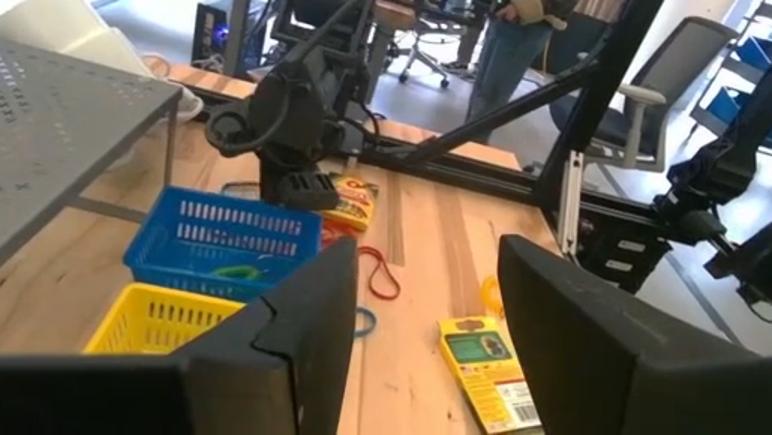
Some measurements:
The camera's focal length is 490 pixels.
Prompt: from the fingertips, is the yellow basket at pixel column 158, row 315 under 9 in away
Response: no

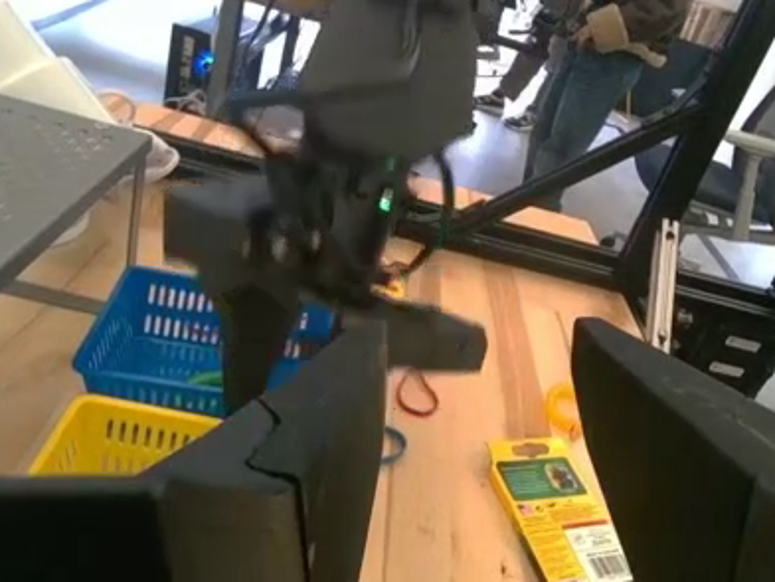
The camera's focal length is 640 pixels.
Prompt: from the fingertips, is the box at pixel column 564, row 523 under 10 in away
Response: no

